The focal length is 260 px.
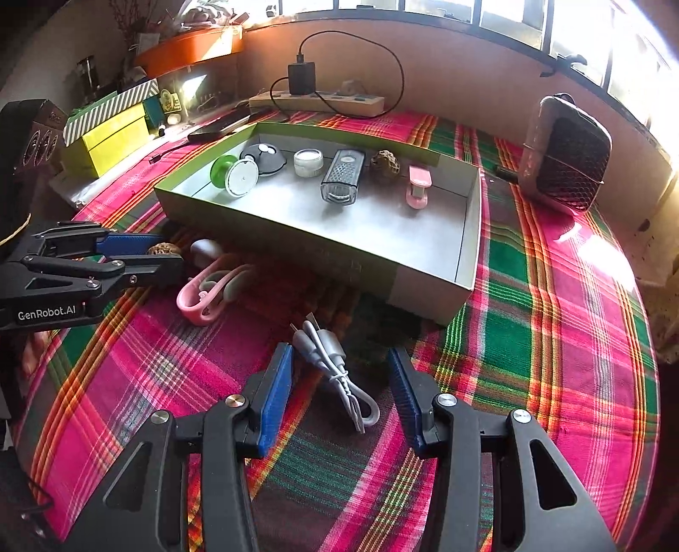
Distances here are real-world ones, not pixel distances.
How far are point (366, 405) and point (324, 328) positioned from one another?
4.6 cm

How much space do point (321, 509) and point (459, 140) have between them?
44.9cm

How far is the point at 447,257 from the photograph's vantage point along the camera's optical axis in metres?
0.167

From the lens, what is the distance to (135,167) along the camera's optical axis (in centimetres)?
28.8

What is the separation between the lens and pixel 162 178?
0.250 meters

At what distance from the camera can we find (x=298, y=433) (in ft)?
0.340

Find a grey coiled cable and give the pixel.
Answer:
(335, 365)

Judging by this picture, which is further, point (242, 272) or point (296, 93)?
point (296, 93)

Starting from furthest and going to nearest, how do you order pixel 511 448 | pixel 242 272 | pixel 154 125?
pixel 154 125
pixel 242 272
pixel 511 448

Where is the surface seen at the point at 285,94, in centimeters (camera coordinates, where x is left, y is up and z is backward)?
(10.0, 36.9, -40.1)

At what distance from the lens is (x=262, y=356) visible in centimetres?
12.6

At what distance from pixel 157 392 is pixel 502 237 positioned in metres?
0.268

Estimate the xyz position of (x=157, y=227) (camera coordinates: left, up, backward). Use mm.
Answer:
(162, 52, -191)

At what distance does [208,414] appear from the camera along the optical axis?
2.64 inches

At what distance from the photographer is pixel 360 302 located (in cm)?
14.6

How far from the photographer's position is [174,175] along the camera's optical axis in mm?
180

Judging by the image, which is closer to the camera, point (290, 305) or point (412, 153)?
point (290, 305)

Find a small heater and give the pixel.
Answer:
(565,153)

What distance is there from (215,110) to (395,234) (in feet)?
1.840
